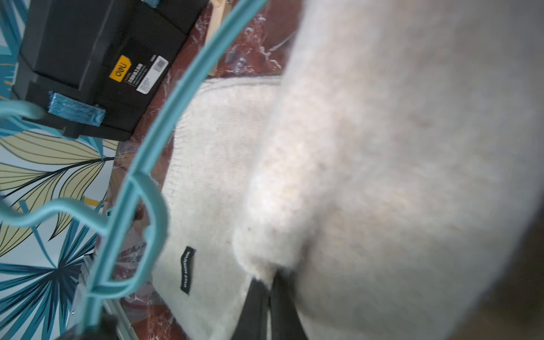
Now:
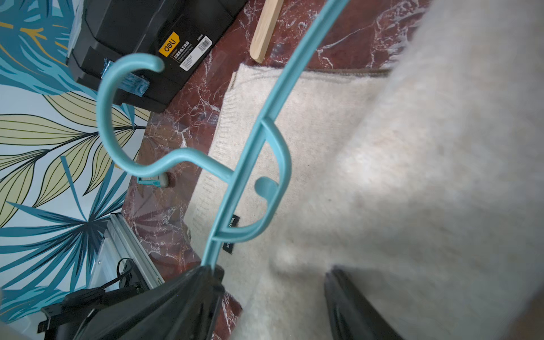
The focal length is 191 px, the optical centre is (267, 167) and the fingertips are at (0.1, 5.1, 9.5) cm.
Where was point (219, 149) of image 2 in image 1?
[174, 173]
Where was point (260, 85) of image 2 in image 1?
[208, 98]
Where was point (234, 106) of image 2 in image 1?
[186, 125]
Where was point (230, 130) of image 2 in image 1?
[183, 151]
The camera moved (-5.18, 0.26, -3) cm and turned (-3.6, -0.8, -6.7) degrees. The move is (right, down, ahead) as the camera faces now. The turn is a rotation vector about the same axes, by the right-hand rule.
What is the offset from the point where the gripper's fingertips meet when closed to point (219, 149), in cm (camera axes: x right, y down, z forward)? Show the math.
In image 1: (174, 173)
Lens distortion: small
With the camera's turn undone = (174, 173) rotated by (3.6, 0.8, 6.7) degrees = (178, 150)
Disparity in x = 178 - 219 = -41 px
Pixels from centre = 178 - 267 = -89 px
Depth = (focal length * move right - pixels from centre * move ahead) / disparity = (191 * (-5.18) - (-89) * (-3)) / (-41) = (-989.38 - 267) / (-41) = -1256.38 / (-41) = 30.6 cm
Right of the camera: about -7.6 cm
Down from the camera: about -2.7 cm
Offset = (right, down, depth) - fingertips = (-7.6, -2.7, 30.6) - (0.1, 5.1, 9.5) = (-7.7, -7.8, 21.1) cm
Would closing now pinch that exact spot? no
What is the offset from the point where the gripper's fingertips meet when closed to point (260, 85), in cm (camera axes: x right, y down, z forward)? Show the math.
In image 1: (208, 98)
Lens distortion: small
With the camera's turn undone = (208, 98) rotated by (3.6, 0.8, 6.7) degrees = (219, 78)
Disparity in x = 219 - 260 = -41 px
Pixels from centre = 219 - 267 = -48 px
Depth = (focal length * move right - pixels from centre * move ahead) / disparity = (191 * (-5.18) - (-48) * (-3)) / (-41) = (-989.38 - 144) / (-41) = -1133.38 / (-41) = 27.6 cm
Right of the camera: about -1.0 cm
Down from the camera: about -11.0 cm
Offset = (right, down, depth) - fingertips = (-1.0, -11.0, 27.6) - (0.1, 5.1, 9.5) = (-1.1, -16.1, 18.1) cm
Would closing now pinch that exact spot? no
